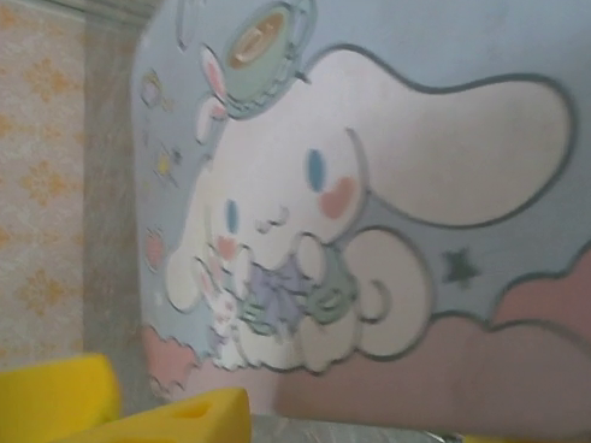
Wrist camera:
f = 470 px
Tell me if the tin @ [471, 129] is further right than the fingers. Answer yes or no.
yes
